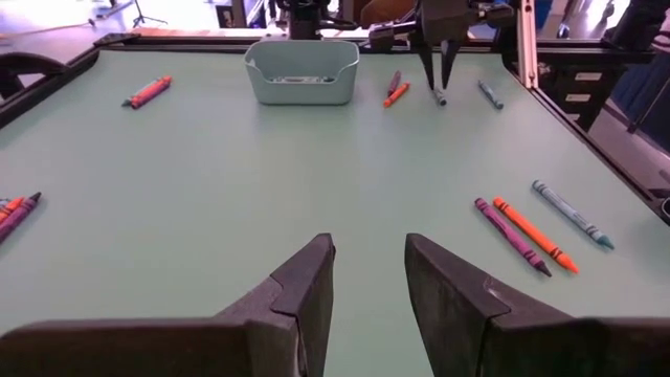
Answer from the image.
hmm, the blue-grey crayon @ (550, 195)... left of my hand or right?
[A] right
[B] left
Answer: A
Distance the end effector must still advance to come level with the blue-grey crayon @ (550, 195)?
[A] 3 cm
[B] 6 cm
[C] 12 cm
[D] 21 cm
Answer: D
my fingertips and the orange crayon @ (521, 223): how far apart?
[A] 49 cm
[B] 12 cm
[C] 25 cm
Answer: C
